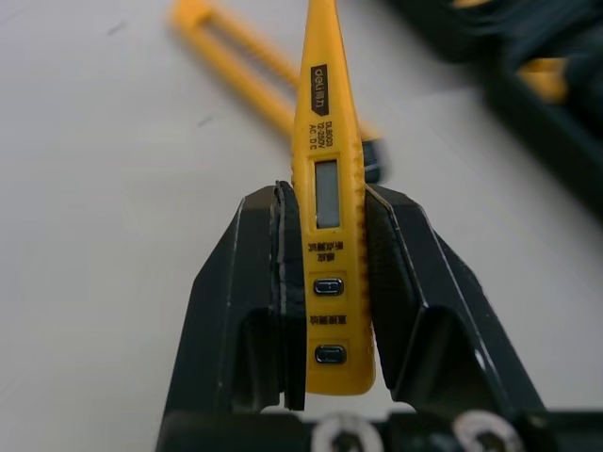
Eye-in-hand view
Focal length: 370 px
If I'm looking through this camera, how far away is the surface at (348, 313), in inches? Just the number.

3.1

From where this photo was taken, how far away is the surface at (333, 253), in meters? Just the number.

0.082

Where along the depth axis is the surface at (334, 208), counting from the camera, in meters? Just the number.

0.085

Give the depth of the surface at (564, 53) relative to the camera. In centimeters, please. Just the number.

19.2

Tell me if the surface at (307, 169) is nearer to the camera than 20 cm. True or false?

true

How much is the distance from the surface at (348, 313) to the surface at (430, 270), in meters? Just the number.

0.023

